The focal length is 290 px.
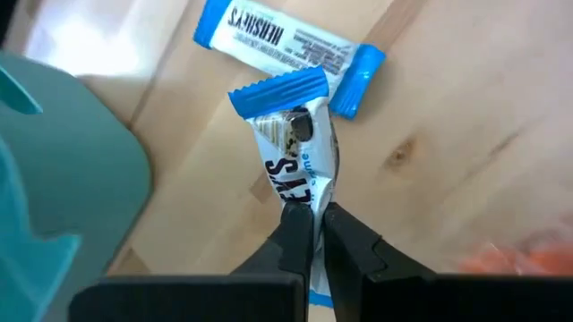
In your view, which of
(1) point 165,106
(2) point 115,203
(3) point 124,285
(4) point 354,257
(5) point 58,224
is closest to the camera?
(3) point 124,285

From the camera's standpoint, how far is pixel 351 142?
0.143 metres

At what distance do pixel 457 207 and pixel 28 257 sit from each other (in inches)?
12.47

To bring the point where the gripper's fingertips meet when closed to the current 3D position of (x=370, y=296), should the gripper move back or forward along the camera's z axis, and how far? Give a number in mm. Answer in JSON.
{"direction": "back", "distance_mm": 55}

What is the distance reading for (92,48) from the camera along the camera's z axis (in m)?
0.194

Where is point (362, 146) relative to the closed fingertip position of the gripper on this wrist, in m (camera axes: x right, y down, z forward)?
(0.025, -0.028, 0.032)

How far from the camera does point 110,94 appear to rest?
0.193 m

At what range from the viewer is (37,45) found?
8.34 inches

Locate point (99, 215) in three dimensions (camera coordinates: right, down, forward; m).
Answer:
(-0.096, 0.026, 0.146)

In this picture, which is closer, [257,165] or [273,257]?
[273,257]

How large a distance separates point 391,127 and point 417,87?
21mm

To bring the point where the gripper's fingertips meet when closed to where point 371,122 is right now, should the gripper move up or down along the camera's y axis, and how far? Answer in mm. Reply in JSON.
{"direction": "up", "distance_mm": 39}

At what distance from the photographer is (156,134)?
0.184 metres

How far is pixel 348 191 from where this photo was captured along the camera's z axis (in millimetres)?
146

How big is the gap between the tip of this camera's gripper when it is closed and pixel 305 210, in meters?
0.015

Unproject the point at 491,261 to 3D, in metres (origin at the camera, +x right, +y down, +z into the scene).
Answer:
(0.090, 0.044, 0.127)

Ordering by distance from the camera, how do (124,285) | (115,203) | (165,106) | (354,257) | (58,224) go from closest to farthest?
1. (124,285)
2. (354,257)
3. (58,224)
4. (115,203)
5. (165,106)

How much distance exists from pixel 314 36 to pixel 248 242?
11.7 centimetres

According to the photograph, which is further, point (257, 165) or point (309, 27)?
point (257, 165)

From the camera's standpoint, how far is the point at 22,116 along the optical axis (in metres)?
0.125

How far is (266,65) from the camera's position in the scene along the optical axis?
0.466ft

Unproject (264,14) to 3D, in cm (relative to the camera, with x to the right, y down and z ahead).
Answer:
(-1.2, -7.3, 14.2)

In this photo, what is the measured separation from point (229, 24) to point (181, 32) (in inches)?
1.56

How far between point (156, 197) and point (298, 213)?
0.131 meters

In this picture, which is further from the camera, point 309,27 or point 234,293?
point 309,27

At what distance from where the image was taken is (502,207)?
0.406 feet

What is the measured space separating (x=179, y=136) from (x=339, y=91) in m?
0.102
